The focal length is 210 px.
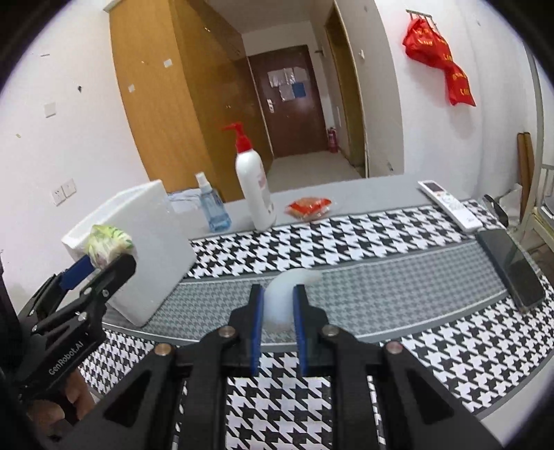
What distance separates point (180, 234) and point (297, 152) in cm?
373.5

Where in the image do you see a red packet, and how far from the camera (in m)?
(308,207), 0.389 m

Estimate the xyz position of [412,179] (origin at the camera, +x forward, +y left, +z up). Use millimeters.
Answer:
(439, -338, 139)

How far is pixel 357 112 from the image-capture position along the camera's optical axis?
220.1 cm

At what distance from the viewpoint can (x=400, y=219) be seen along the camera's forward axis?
32.8cm

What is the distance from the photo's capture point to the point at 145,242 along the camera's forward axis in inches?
10.39

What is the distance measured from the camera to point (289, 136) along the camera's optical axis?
3.521 meters

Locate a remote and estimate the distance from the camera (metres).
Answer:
[449, 204], 0.293 metres

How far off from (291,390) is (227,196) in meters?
1.546

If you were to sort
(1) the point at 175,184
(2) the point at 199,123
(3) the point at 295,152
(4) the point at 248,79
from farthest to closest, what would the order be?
1. (3) the point at 295,152
2. (4) the point at 248,79
3. (1) the point at 175,184
4. (2) the point at 199,123

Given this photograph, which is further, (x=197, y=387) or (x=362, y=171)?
(x=362, y=171)

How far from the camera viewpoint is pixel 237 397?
161 mm

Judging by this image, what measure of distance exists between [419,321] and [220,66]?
2.391m

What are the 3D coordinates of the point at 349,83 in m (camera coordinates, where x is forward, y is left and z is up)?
(1.990, -0.887, 1.863)

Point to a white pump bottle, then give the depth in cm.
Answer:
(255, 186), 35.0 cm

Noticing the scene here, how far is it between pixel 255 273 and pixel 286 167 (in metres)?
3.136

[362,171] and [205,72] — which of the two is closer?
[205,72]

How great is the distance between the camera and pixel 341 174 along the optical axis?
251.7cm

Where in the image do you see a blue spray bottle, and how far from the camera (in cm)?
(212, 207), 41.5 cm

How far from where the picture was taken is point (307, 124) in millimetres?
3373

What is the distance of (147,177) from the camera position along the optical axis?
1.438 m

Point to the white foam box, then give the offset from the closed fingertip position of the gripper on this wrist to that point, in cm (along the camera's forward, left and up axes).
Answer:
[145, 249], offset (13.5, 19.2, 1.6)

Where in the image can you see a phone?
(512, 267)
